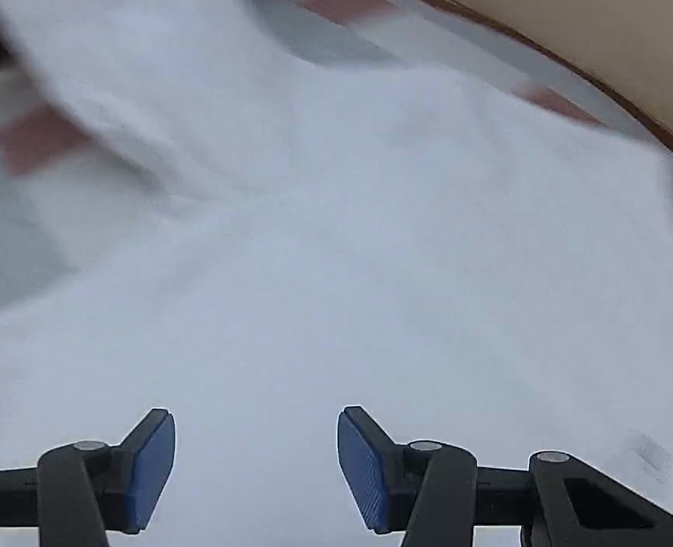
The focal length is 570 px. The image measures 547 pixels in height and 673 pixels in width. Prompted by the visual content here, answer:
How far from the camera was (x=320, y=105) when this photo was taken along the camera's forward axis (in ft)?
1.184

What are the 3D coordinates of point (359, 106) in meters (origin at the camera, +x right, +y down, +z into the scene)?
(0.017, -0.108, 0.363)

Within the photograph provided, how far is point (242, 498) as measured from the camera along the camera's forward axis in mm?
210

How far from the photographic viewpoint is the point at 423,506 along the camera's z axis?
7.8cm

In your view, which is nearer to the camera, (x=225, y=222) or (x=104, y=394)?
(x=104, y=394)

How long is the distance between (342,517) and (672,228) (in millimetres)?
265

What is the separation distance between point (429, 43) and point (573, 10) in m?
0.120

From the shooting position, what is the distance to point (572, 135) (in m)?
0.359

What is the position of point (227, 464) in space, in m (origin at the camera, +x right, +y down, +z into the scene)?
(-0.042, 0.076, 0.217)

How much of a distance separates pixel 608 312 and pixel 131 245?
0.252 m

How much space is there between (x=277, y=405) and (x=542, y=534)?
0.553 ft

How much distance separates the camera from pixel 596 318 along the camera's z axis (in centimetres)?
26.9

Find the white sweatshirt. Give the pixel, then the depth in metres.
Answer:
[338,249], 0.290 metres

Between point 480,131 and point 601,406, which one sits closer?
point 601,406

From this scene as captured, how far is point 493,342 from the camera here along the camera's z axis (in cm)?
25.6

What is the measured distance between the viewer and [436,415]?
23.2cm

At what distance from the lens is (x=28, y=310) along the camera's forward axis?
0.860 feet
